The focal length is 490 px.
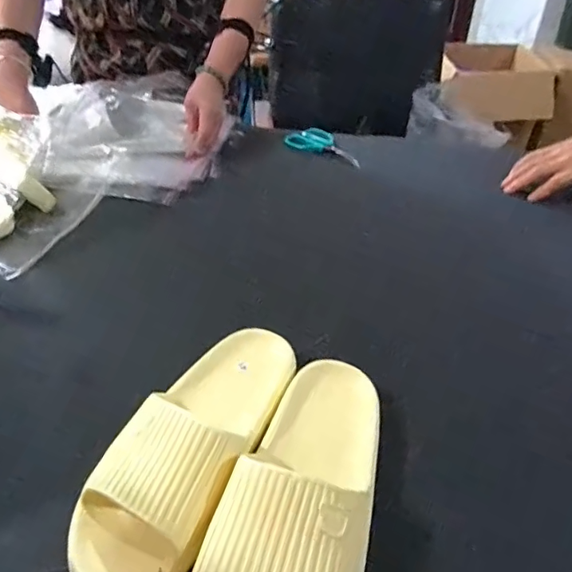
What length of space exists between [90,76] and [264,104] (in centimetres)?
60.5

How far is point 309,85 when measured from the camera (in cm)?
150.8

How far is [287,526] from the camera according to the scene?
12.33 inches

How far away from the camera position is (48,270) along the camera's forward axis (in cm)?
62.9

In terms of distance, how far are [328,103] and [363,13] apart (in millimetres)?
251

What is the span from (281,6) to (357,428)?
1376 mm

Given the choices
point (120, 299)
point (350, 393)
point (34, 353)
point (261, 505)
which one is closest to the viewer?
point (261, 505)

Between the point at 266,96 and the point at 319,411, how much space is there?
129.1cm

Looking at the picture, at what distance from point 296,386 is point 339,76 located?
4.170 feet

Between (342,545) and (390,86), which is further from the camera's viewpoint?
(390,86)

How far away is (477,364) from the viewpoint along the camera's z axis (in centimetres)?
61.9

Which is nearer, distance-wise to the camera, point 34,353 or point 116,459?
point 116,459

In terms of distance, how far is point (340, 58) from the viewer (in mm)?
1463

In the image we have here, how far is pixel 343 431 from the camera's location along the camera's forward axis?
41.2 cm

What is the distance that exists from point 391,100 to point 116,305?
1.146 metres

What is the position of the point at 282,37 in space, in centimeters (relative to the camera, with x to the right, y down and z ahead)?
(-1.1, -73.4, 146.3)

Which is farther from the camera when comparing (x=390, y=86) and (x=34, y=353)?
(x=390, y=86)

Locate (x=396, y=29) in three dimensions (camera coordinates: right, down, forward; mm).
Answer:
(305, -715, 1400)

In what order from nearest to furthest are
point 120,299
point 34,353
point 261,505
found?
point 261,505
point 34,353
point 120,299

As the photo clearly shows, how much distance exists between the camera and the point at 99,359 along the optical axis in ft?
1.975

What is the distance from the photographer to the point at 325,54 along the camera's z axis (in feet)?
4.814

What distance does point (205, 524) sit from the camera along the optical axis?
33.6 cm

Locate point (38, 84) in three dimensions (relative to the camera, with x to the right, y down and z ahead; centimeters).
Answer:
(-50.4, -41.1, 97.6)
